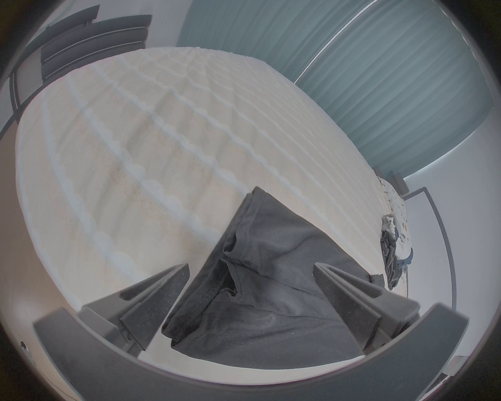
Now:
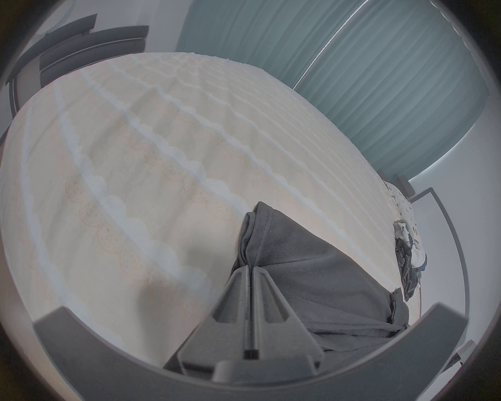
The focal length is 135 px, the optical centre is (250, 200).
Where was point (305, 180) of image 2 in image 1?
[294, 172]
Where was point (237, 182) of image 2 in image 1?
[241, 172]
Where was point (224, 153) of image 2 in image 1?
[231, 150]
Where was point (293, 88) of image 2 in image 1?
[295, 82]
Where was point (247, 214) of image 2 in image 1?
[247, 194]
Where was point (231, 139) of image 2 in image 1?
[236, 138]
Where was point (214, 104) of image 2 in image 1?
[221, 105]
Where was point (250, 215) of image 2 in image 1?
[248, 195]
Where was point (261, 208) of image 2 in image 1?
[257, 191]
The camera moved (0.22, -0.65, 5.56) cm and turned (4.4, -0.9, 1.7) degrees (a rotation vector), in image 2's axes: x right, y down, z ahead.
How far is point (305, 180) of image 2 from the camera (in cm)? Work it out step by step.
Match in image 1: (294, 172)
Lens distortion: small
Without the rotation = (294, 172) rotated by (-4.4, 0.9, -1.7) degrees = (295, 181)
Disparity in x = 295 − 305 = -10 px
Pixels from centre = 295 − 250 = 45 px
Depth = (focal length × move right − pixels from centre × move ahead) / disparity = (135 × 0.22 − 45 × 5.56) / (-10) = (29.7 − 250.2) / (-10) = -220.5 / (-10) = 22.1 cm
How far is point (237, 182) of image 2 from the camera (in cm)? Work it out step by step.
Match in image 1: (241, 172)
Lens distortion: small
Without the rotation = (241, 172) rotated by (-4.4, 0.9, -1.7) degrees = (243, 183)
Disparity in x = 243 − 237 = 6 px, too small to triangulate
Depth by eye ≈ 14.6 cm
